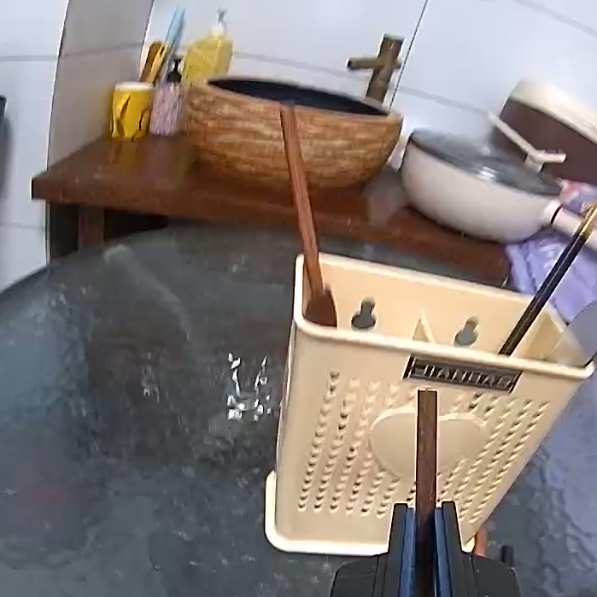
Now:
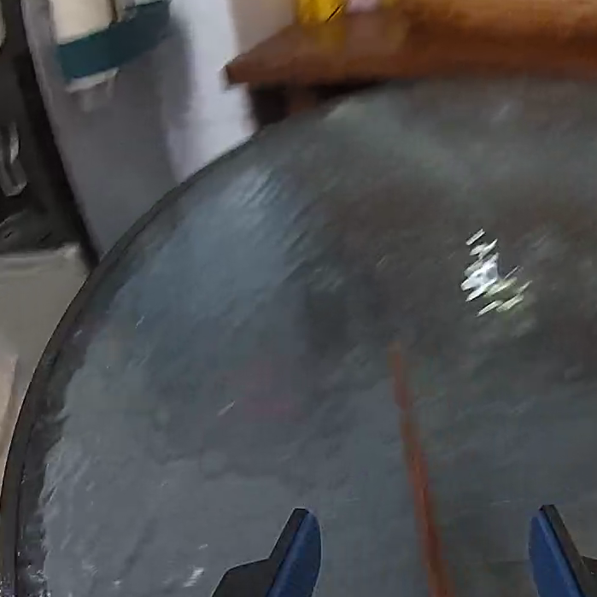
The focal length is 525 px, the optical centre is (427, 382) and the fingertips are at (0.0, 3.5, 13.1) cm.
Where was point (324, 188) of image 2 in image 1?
[91, 325]
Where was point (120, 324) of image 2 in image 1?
out of view
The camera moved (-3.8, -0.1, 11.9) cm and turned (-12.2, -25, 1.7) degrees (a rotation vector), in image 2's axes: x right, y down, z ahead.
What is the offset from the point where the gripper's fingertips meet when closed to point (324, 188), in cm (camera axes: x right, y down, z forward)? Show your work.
Same point in image 1: (91, 325)
Lens distortion: too large to triangulate
Estimated depth ≈ 33.1 cm
Right of the camera ≈ -6.9 cm
Down from the camera ≈ -13.0 cm
From the fingertips = (right, down, depth) − fingertips = (-6.9, -13.0, 33.1) − (0.0, 3.5, 13.1) = (-6.9, -16.5, 20.0) cm
Between the fingers? no
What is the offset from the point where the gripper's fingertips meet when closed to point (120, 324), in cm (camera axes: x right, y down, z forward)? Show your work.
Same point in image 1: out of view, so can't triangulate
Estimated depth ≈ 25.0 cm
Right of the camera ≈ -16.7 cm
Down from the camera ≈ -3.2 cm
From the fingertips = (right, down, depth) − fingertips = (-16.7, -3.2, 25.0) − (0.0, 3.5, 13.1) = (-16.7, -6.7, 11.9) cm
Between the fingers? no
